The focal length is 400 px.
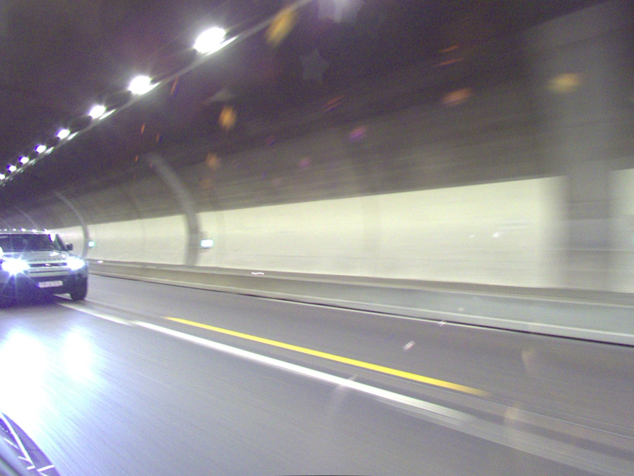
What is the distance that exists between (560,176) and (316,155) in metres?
8.28

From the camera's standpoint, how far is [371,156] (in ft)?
45.4

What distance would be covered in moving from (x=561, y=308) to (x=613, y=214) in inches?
223

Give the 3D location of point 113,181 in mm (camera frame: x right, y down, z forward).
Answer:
(-13862, -3753, 27328)

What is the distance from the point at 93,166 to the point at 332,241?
768 inches

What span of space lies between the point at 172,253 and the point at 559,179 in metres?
21.5

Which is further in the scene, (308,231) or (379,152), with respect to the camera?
(308,231)

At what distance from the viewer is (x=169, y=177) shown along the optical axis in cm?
2269

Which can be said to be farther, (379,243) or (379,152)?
(379,243)

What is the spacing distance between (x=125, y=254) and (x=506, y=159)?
27696 mm

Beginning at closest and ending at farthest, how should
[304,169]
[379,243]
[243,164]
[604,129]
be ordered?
[604,129] < [379,243] < [304,169] < [243,164]

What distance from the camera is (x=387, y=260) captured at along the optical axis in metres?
14.1

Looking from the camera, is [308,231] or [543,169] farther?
[308,231]

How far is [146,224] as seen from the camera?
28.0 metres

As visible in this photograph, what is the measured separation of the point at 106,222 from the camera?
33231mm

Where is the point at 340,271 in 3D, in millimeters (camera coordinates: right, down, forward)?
(932, 1269, 15424)

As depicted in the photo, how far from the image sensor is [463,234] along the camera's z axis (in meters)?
12.4

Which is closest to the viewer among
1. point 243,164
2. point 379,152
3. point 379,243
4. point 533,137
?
point 533,137

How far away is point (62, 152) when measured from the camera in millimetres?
26331

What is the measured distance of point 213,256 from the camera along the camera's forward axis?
2178cm

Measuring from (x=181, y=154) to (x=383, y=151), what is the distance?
37.7 ft

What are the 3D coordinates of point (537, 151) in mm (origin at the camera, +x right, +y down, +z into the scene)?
(5988, -2269, 10539)

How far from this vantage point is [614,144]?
9.44 meters
